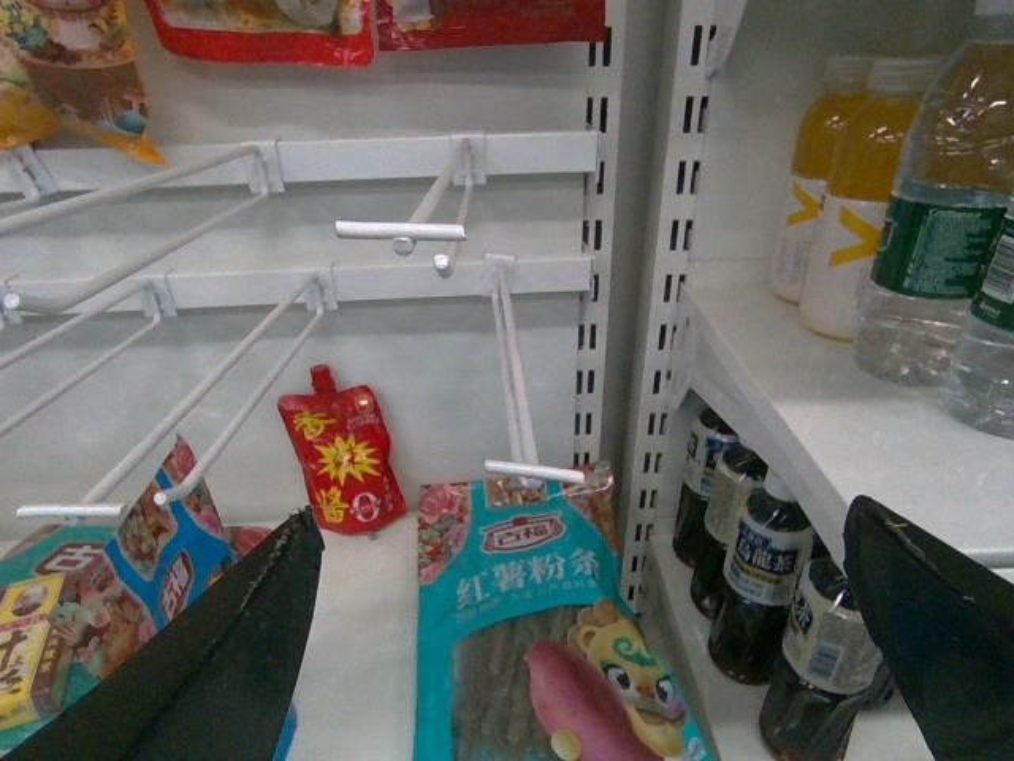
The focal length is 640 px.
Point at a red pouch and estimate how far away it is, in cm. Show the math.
Pixel: (341, 458)
Opposite edges: (301, 464), (388, 433)
Span in pixels = √((388 − 301)² + (464 − 433)²) = 92 px
Physical span ≈ 8.8 cm
Depth = focal length × physical span / span in pixels = 640 × 8.8 / 92 = 61.2 cm
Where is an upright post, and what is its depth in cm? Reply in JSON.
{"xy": [663, 317], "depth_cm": 59.3}
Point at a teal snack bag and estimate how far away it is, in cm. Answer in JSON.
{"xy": [547, 634], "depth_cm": 47.4}
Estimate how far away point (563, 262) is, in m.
0.526
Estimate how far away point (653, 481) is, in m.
0.691
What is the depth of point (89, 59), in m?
0.389
